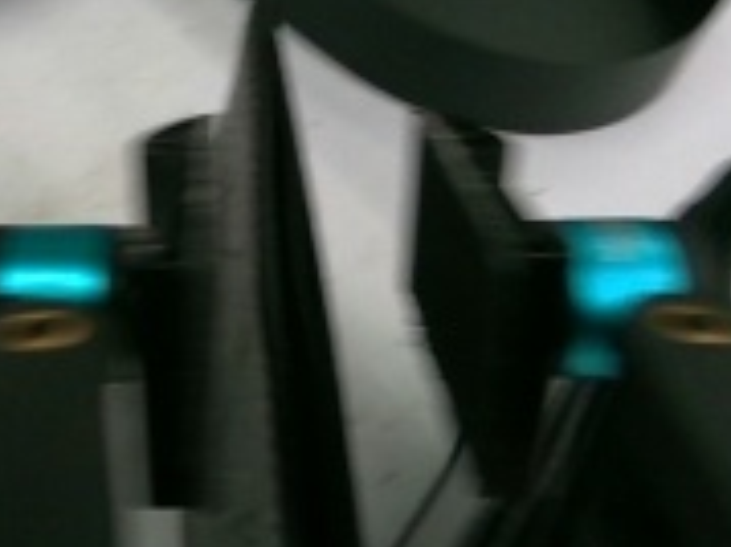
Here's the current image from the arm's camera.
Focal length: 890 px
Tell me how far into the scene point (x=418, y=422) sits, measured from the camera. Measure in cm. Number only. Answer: 20.8
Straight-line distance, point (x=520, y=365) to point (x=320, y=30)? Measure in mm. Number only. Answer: 191
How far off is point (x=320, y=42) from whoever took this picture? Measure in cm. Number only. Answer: 26.9
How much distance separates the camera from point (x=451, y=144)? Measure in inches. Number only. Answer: 4.5
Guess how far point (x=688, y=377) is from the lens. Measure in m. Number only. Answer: 0.074
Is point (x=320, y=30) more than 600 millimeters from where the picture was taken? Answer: no
